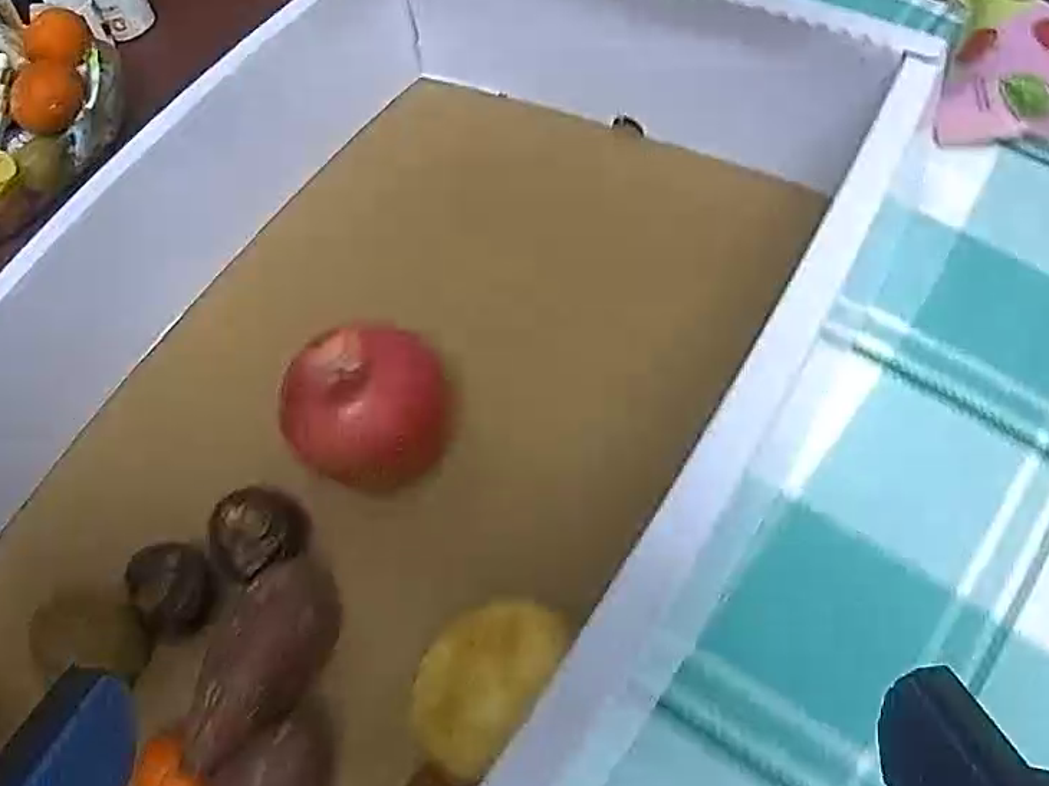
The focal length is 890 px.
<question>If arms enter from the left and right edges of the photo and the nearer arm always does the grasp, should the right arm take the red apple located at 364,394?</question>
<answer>no</answer>
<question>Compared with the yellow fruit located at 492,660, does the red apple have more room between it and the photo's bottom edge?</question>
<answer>yes</answer>
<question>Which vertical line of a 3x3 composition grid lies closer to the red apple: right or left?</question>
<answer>left</answer>
